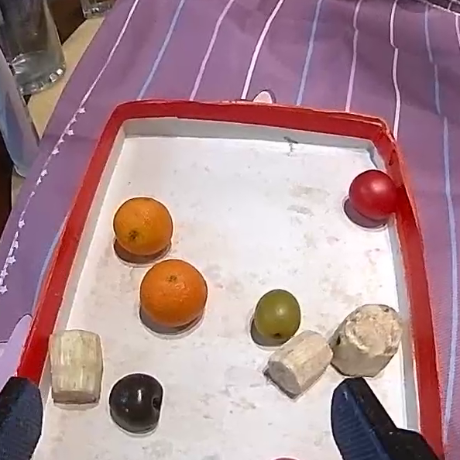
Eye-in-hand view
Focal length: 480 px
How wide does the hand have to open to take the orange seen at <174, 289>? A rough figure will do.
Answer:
That'd be about 35 millimetres.
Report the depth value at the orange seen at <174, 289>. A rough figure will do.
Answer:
It's 242 millimetres away.
